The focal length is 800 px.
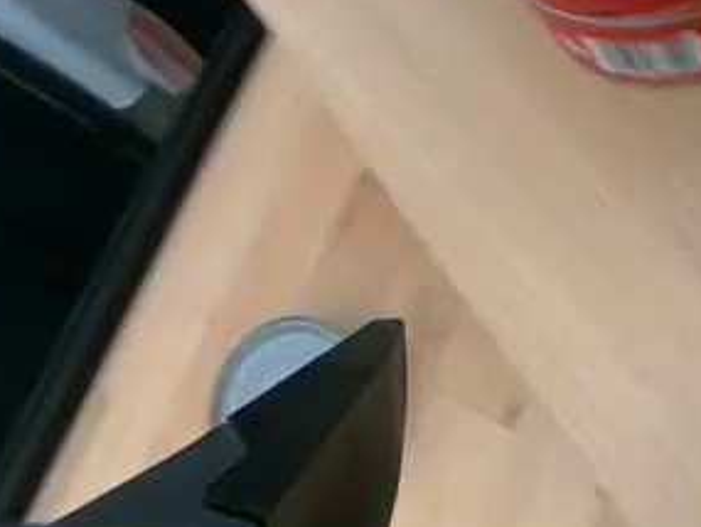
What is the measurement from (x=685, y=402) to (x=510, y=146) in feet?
0.280

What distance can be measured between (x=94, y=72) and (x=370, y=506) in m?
1.458

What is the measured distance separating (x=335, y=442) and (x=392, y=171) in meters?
0.169

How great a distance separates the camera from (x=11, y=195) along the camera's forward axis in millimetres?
1435

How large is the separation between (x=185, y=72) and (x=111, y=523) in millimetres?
1527

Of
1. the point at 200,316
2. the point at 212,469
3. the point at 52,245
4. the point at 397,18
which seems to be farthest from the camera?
the point at 52,245

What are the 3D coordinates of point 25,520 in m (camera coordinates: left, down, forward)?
(0.189, 0.152, 0.518)

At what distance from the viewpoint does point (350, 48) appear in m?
0.266

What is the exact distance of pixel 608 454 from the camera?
181 mm

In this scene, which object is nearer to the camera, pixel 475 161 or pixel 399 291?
pixel 475 161

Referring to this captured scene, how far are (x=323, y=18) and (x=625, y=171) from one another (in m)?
0.128

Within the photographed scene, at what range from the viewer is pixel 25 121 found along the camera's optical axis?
1.433 metres

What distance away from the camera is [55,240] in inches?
59.76

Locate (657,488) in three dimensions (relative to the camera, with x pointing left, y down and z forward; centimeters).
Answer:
(-6.9, 5.1, 17.3)

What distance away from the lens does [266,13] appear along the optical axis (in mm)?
295

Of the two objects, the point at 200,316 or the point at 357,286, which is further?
the point at 200,316

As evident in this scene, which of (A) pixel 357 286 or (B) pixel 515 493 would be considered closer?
(B) pixel 515 493

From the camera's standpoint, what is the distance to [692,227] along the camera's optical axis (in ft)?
0.603

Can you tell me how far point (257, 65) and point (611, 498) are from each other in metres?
0.406

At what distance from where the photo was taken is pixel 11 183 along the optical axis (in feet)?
4.699

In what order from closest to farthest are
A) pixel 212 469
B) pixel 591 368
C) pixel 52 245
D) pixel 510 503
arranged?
pixel 212 469, pixel 591 368, pixel 510 503, pixel 52 245

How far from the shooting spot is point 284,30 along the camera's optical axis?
0.287 meters

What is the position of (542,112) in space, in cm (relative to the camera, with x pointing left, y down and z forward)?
(-5.4, -4.2, 21.7)
